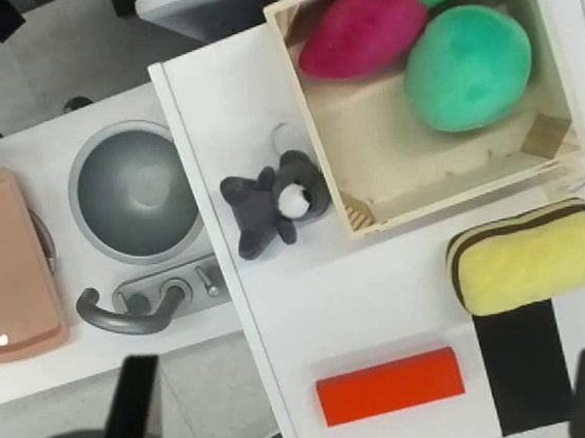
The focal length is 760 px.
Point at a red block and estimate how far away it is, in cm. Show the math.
Position in the image: (390, 386)
Opposite edges: (320, 404), (459, 368)
Size in pixels = sqrt((459 - 320)^2 + (404 - 368)^2) = 144 px
Actual size ≈ 9.3 cm
Distance = focal length * actual size / size in pixels = 760 * 9.3 / 144 = 49.1 cm
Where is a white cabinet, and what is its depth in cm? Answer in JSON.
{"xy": [318, 313], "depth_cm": 50.3}
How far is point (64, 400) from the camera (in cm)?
149.4
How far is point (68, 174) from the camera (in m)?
0.881
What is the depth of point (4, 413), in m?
1.523
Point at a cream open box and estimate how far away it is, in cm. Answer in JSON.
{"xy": [401, 172], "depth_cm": 46.9}
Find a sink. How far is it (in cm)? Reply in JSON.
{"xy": [142, 192], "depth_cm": 87.7}
